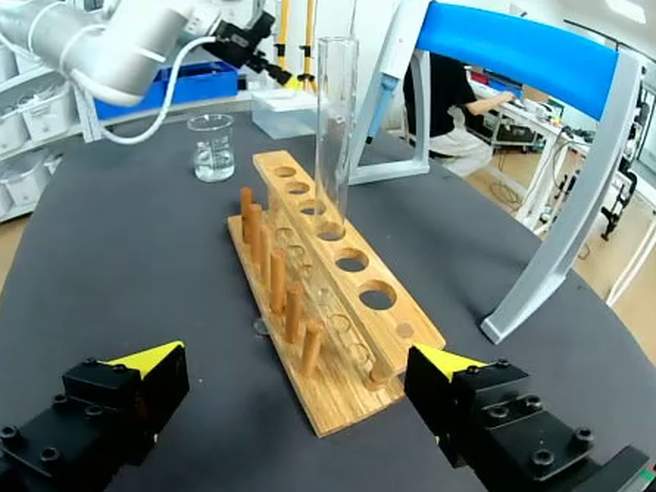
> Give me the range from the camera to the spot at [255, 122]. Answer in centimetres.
Roughly 59.3 cm from the viewpoint.
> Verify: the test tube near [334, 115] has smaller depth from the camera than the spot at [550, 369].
Yes
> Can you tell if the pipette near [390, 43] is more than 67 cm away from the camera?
No
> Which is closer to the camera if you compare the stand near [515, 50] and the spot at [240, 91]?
The stand near [515, 50] is closest.
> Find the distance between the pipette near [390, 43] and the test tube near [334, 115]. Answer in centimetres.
22.6 cm
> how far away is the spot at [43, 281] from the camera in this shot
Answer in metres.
Maybe 0.235 m.
